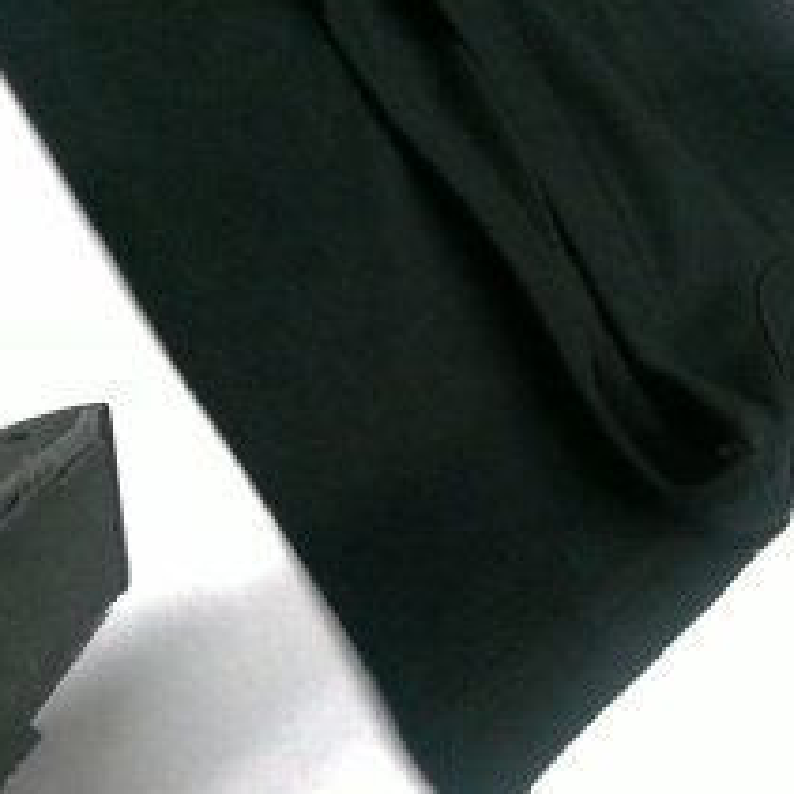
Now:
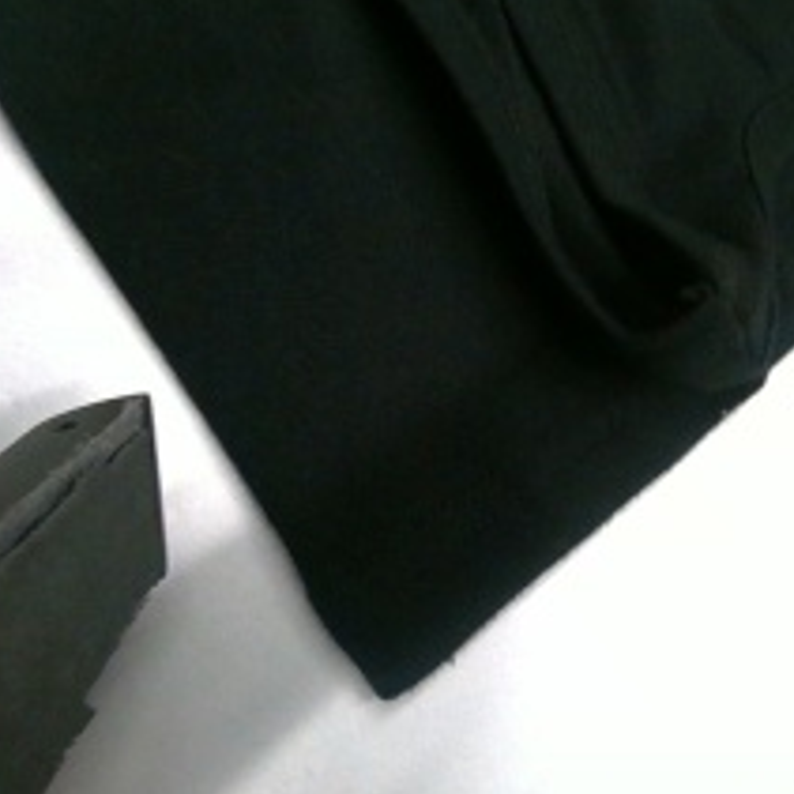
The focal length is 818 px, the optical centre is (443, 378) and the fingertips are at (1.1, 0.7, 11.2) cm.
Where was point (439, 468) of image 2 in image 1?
[507, 608]
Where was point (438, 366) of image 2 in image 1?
[502, 516]
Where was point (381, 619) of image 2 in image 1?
[463, 750]
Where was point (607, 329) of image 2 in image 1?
[652, 481]
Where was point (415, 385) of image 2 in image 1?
[482, 533]
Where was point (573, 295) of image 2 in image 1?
[618, 450]
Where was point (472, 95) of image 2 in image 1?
[525, 277]
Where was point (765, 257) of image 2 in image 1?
[786, 413]
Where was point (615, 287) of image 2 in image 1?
[656, 445]
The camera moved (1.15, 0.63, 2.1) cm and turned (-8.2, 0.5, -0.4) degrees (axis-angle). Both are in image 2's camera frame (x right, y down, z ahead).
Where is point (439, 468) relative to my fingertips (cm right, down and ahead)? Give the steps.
Same point in image 1: (507, 608)
Lens distortion: small
Corrected for the turn = (507, 608) rotated by (8.2, -0.5, 0.4) degrees = (497, 486)
Shift in x = 497 - 439 = 58 px
Pixels from centre = 497 - 443 = 54 px
Depth = (focal length * move right - pixels from centre * move ahead) / shift = (818 * 1.15 - 54 * 2.1) / 58 = (940.7 - 113.4) / 58 = 827.3 / 58 = 14.3 cm
Right of the camera = (x - centre x) * depth / focal length = (439 - 443) * 14.3 / 818 = -0.1 cm
Down from the camera = (y - centre y) * depth / focal length = (468 - 378) * 14.3 / 818 = 1.6 cm
Offset = (right, down, depth) - fingertips = (-0.1, 1.6, 14.3) - (1.1, 0.7, 11.2) = (-1.2, 0.9, 3.1) cm
Between the fingers? no
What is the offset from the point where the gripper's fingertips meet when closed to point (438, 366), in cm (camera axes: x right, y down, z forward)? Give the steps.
Same point in image 1: (502, 516)
Lens distortion: small
Corrected for the turn = (502, 516) rotated by (8.2, -0.5, 0.4) degrees = (494, 398)
Shift in x = 494 - 438 = 56 px
Pixels from centre = 494 - 443 = 51 px
Depth = (focal length * move right - pixels from centre * move ahead) / shift = (818 * 1.15 - 51 * 2.1) / 56 = (940.7 - 107.1) / 56 = 833.6 / 56 = 14.9 cm
Right of the camera = (x - centre x) * depth / focal length = (438 - 443) * 14.9 / 818 = -0.1 cm
Down from the camera = (y - centre y) * depth / focal length = (366 - 378) * 14.9 / 818 = -0.2 cm
Offset = (right, down, depth) - fingertips = (-0.1, -0.2, 14.9) - (1.1, 0.7, 11.2) = (-1.2, -0.9, 3.7) cm
Between the fingers? no
